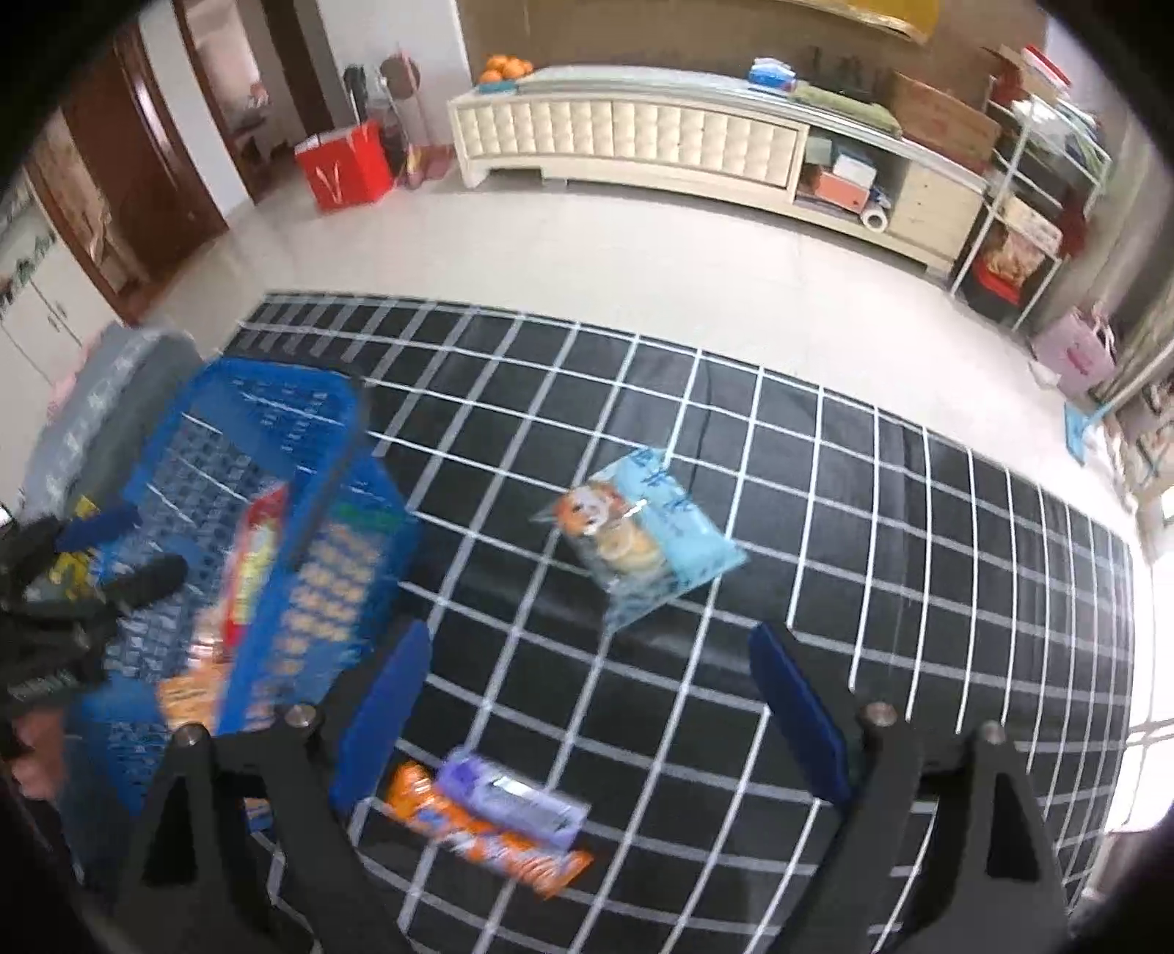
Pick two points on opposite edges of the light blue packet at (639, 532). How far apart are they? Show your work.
True size: about 8.3 cm
Edges: (603, 468), (677, 598)
Apparent size = sqrt((677 - 603)^2 + (598 - 468)^2) = 150 px
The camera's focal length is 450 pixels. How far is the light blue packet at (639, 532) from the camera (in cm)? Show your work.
Distance = focal length * true size / apparent size = 450 * 8.3 / 150 = 24.9 cm
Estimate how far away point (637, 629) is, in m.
0.25
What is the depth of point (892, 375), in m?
0.87
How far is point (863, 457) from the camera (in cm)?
29.0
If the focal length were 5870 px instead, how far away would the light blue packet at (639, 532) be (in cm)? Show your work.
Distance = focal length * true size / apparent size = 5870 * 8.3 / 150 = 324.8 cm
